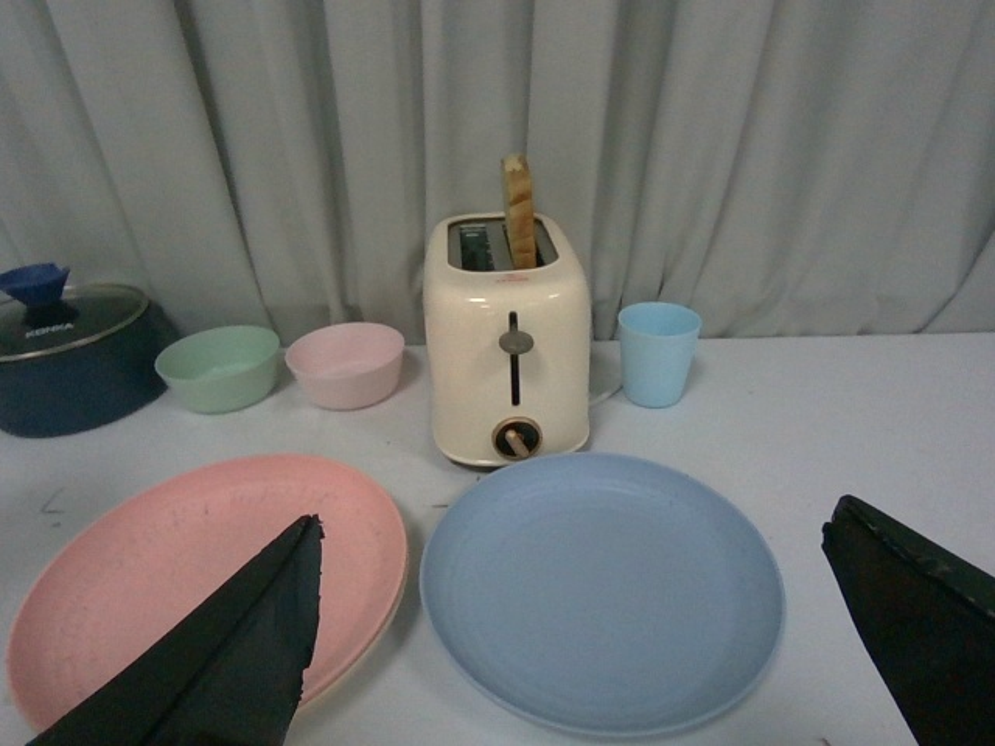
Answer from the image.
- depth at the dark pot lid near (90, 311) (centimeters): 61.0
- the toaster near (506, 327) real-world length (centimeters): 19.2
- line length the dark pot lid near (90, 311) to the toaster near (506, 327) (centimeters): 44.1
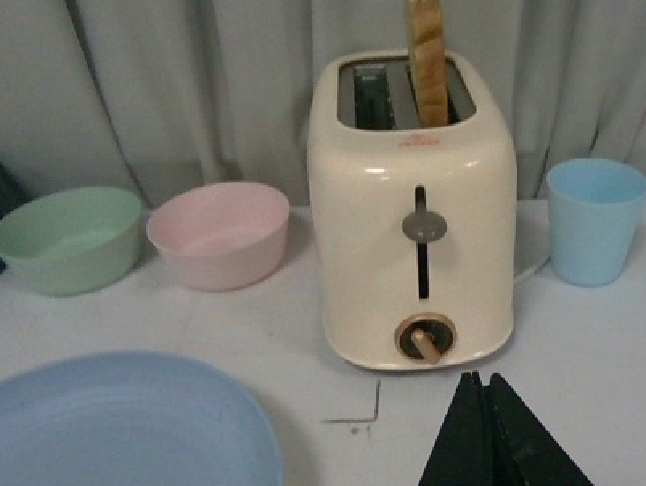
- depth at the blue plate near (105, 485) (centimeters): 36.3
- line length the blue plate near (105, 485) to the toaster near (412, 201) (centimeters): 23.9
